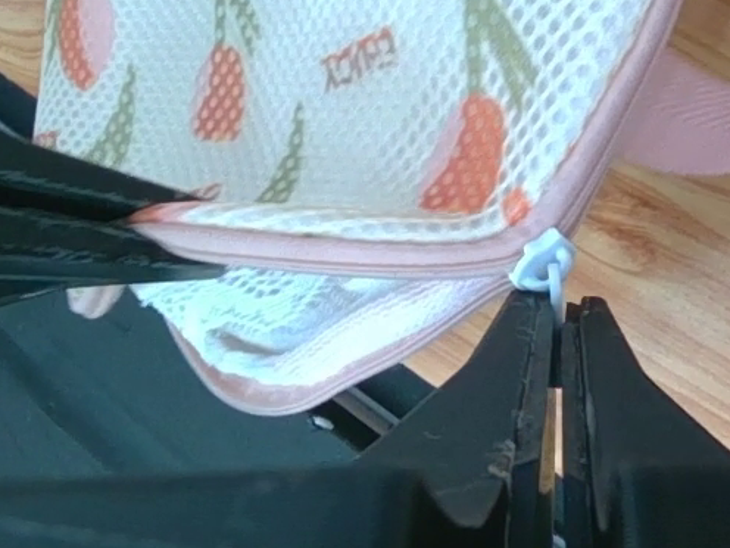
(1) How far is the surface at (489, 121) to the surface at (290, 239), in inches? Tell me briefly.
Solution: About 1.5 inches apart.
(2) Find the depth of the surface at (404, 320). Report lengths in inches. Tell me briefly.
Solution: Close to 6.2 inches.
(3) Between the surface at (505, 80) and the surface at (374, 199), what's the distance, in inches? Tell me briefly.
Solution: Looks like 1.4 inches.
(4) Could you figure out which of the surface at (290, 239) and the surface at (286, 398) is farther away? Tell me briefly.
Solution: That's the surface at (286, 398).
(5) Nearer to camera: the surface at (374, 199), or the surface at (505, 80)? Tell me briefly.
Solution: The nearer one is the surface at (505, 80).
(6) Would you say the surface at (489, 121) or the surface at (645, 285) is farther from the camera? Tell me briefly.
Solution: the surface at (645, 285)
